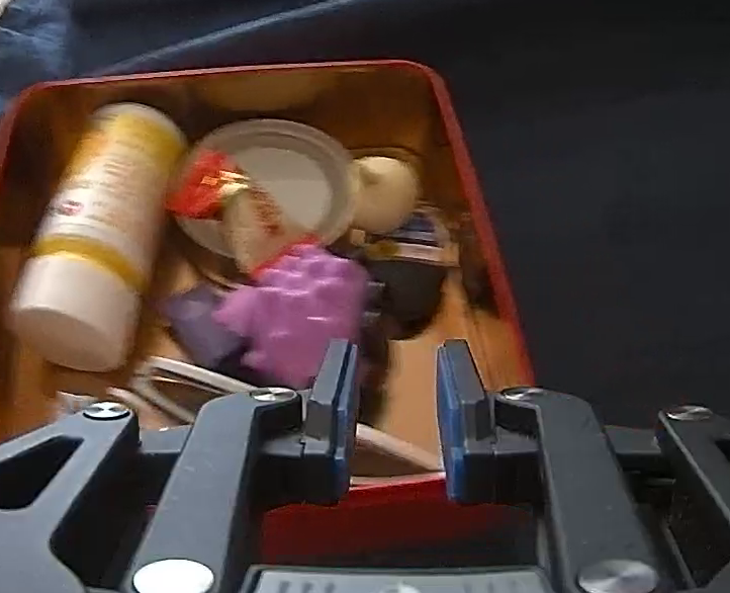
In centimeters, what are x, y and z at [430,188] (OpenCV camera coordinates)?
(2.8, -4.6, 32.6)

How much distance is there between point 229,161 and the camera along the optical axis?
12.45 inches

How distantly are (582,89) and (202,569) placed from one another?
375 mm

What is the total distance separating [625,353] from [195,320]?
0.175 m

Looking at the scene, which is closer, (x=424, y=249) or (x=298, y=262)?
(x=298, y=262)

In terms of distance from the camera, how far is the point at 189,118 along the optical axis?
31.8cm

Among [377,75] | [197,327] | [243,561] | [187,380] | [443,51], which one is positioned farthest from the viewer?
[443,51]

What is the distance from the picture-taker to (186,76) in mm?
302

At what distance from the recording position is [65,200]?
27.2cm

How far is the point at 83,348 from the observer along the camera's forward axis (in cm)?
25.5

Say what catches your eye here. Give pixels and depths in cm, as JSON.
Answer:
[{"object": "white lid", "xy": [285, 186], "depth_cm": 31.3}, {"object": "purple toy", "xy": [305, 303], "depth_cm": 25.2}, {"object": "red tin box", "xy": [474, 201], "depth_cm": 26.9}, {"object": "dark blue cloth", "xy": [659, 29], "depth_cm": 40.2}]

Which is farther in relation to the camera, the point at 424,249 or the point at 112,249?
the point at 424,249

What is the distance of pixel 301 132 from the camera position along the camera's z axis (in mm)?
321

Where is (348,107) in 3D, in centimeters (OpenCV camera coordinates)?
(-0.8, -8.3, 32.8)

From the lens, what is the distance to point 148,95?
305mm

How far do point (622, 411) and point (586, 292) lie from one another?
0.190 ft

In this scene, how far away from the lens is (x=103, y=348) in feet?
0.843

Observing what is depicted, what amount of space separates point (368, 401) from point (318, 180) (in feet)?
0.308
